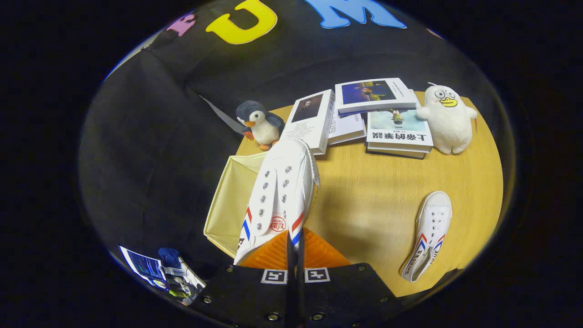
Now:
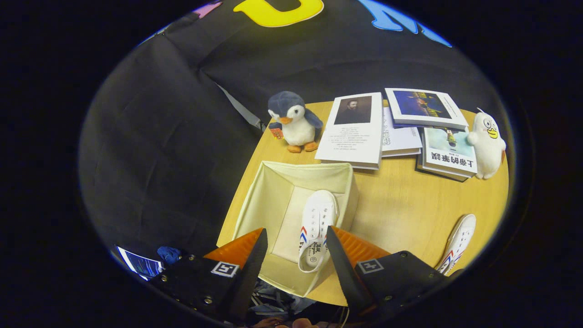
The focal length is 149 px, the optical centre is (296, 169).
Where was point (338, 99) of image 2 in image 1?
[297, 101]
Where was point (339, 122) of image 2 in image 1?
[295, 120]
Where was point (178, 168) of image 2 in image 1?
[174, 173]
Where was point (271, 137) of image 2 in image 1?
[247, 140]
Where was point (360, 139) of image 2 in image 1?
[307, 131]
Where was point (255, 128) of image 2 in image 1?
[239, 134]
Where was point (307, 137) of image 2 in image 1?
[271, 136]
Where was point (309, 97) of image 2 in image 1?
[278, 102]
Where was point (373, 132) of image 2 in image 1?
[318, 123]
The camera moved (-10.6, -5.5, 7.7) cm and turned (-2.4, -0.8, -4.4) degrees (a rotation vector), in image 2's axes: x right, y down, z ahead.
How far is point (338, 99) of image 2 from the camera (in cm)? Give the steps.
Same point in image 1: (297, 101)
Lens distortion: too large to triangulate
Depth ~ 45.1 cm
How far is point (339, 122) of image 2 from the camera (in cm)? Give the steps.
Same point in image 1: (295, 120)
Lens distortion: too large to triangulate
Depth ~ 39.8 cm
